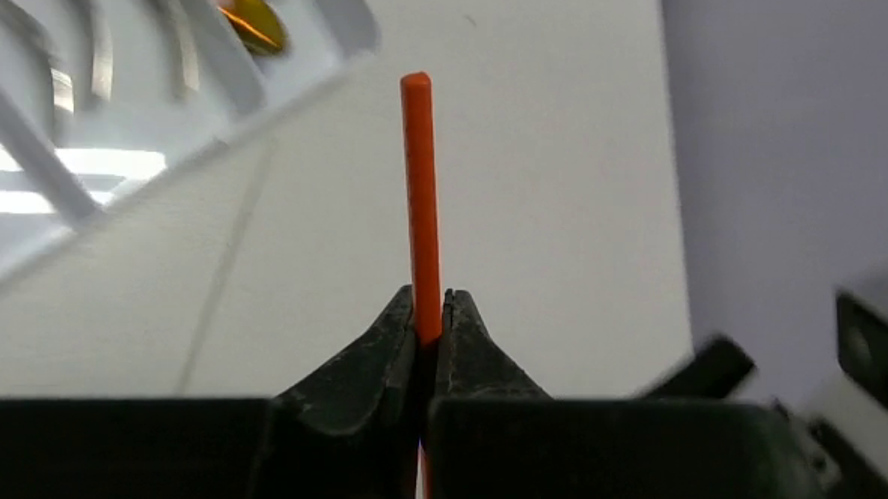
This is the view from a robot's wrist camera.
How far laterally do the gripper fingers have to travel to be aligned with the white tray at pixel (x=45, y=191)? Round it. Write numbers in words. Left by eighteen centimetres
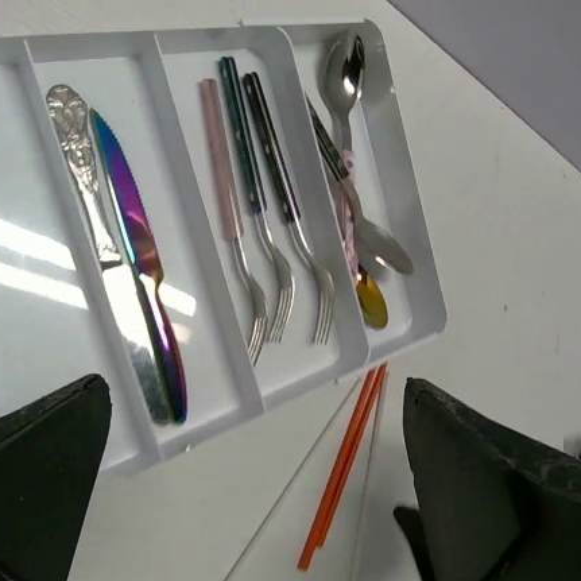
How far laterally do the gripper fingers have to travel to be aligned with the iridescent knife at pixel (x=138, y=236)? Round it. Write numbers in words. Left by nine centimetres
